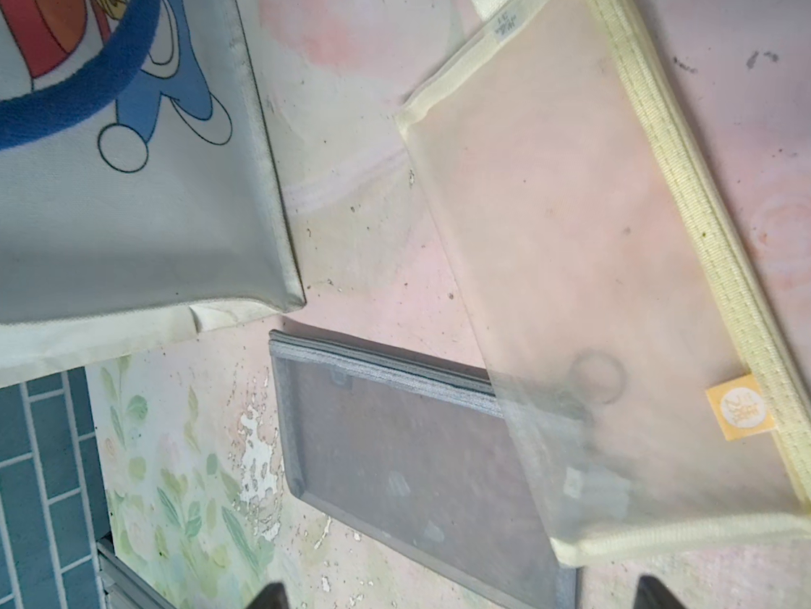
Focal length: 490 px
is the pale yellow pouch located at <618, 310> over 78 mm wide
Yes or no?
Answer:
Yes.
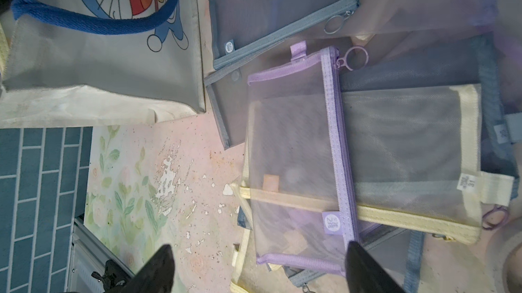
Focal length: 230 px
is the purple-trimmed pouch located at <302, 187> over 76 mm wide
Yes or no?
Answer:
Yes.
